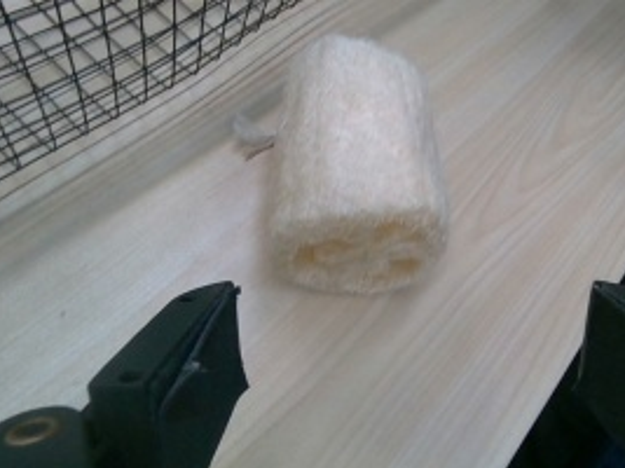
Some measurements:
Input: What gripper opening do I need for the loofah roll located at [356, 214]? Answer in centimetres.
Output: 6 centimetres
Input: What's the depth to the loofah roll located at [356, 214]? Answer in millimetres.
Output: 151 millimetres
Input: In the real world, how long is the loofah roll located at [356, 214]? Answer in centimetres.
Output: 9 centimetres
